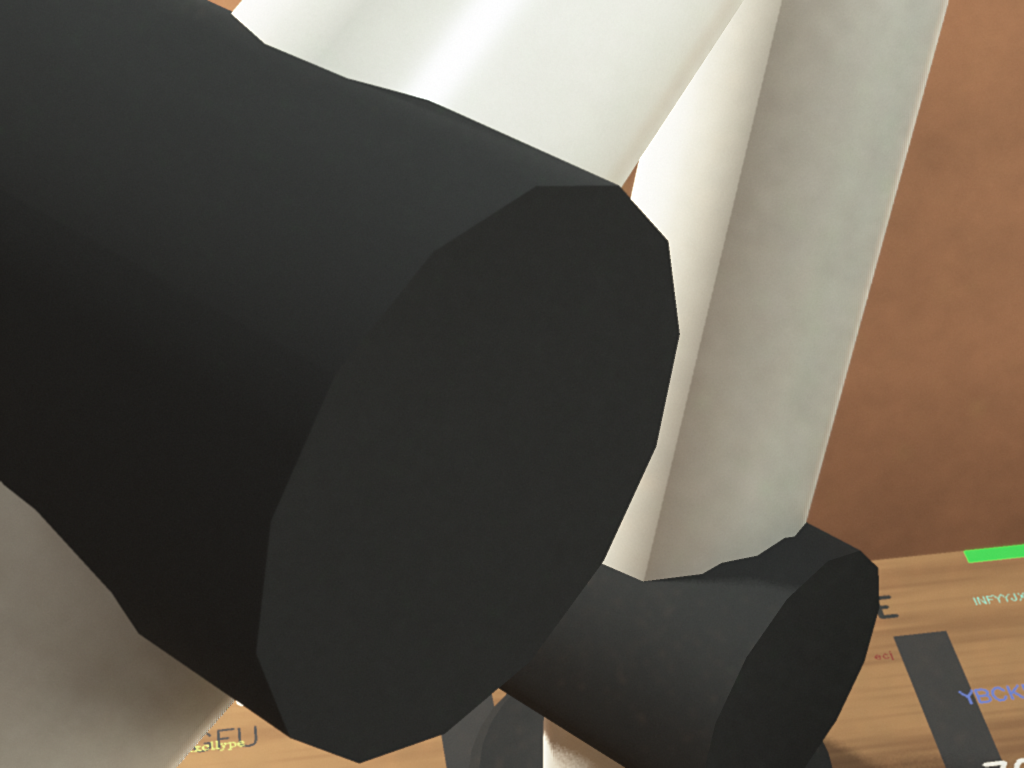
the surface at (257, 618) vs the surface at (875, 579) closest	the surface at (257, 618)
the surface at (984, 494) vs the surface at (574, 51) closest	the surface at (574, 51)
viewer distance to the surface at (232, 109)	31 centimetres
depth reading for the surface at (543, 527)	34 centimetres
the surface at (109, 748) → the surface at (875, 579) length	38 centimetres
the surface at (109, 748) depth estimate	33 centimetres
